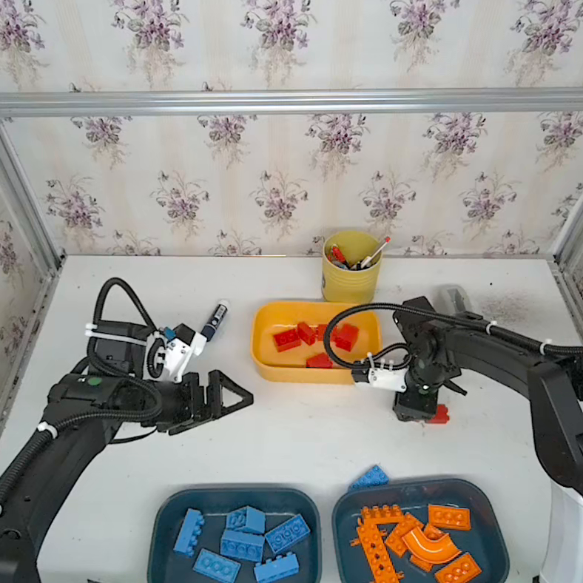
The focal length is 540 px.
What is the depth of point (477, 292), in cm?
116.8
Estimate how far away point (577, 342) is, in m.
1.116
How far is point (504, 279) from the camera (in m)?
1.229
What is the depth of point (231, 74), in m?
0.968
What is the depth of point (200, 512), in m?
0.838
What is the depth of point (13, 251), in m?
1.121
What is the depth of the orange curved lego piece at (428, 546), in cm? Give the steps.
Edge pixels: (403, 537), (454, 554)
Actual size ≈ 7.9 cm
Apparent size = √((454 − 403)² + (554 − 537)²) = 54 px
Distance from the camera = focal length × actual size ÷ apparent size = 540 × 7.9 ÷ 54 = 79.0 cm
